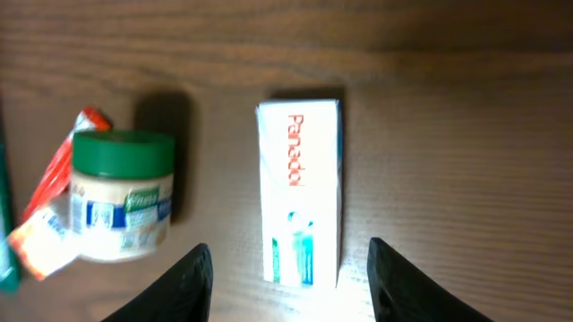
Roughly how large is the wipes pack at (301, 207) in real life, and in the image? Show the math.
Real size ≈ 12.1 cm
Edge pixels: (298, 101), (304, 285)
Size in the image = √((304 − 298)² + (285 − 101)²) = 184 px
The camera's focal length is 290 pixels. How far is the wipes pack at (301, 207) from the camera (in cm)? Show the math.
Depth = focal length × real size ÷ size in the image = 290 × 12.1 ÷ 184 = 19.1 cm
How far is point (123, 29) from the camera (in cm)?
23.9
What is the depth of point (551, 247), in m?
0.170
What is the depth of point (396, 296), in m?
0.072
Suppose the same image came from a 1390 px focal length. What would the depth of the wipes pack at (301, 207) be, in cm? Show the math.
Depth = focal length × real size ÷ size in the image = 1390 × 12.1 ÷ 184 = 91.4 cm
